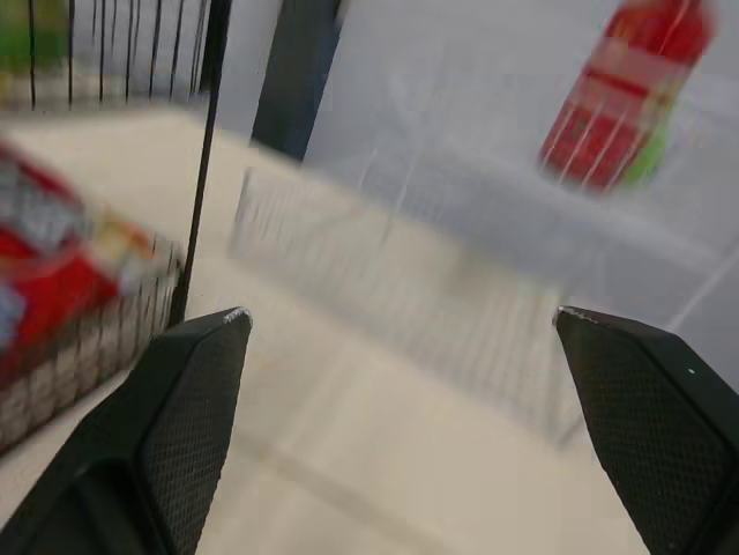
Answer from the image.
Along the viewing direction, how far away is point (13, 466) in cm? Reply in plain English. Its depth is about 18.5 cm.
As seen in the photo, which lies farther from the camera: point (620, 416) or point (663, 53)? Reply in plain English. It would be point (663, 53).
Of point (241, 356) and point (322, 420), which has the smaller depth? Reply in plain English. The closer one is point (241, 356).
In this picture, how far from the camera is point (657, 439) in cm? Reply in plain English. It's 6.8 cm away.
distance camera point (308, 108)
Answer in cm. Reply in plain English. Estimated at 71.2 cm.
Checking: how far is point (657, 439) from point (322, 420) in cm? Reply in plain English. About 22.1 cm.
